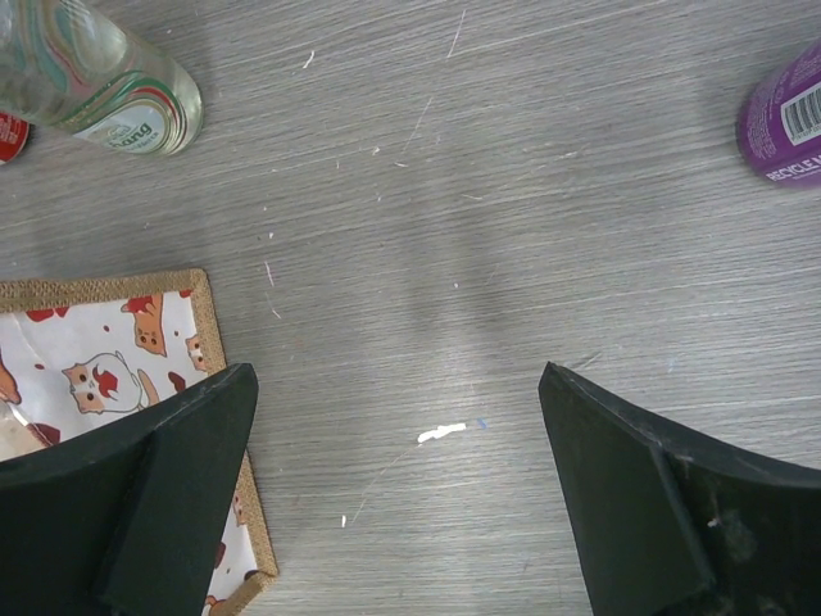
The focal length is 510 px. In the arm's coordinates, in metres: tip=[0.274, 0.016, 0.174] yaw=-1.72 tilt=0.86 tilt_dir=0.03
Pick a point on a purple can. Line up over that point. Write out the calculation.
Purple can: pixel (779, 118)
Going straight down, the gripper lands at: (454, 333)
Offset right in the picture ≈ 0.152 m
Offset up in the picture ≈ 0.102 m
Picture right, in the arm's axes = (cos(yaw), sin(yaw)) = (cos(-1.72), sin(-1.72)) = (-0.149, -0.989)
Picture up, in the arm's axes = (-sin(yaw), cos(yaw)) = (0.989, -0.149)
Move = offset right · picture right + offset up · picture up = 0.152 · (-0.149, -0.989) + 0.102 · (0.989, -0.149) = (0.078, -0.166) m
Goal = tip + move = (0.274, 0.016) + (0.078, -0.166) = (0.352, -0.150) m
Distance to move = √(0.078² + (-0.166)²) = 0.183 m
Lined up before the move (within 0.02 m)? 0.183 ≥ 0.02, so no
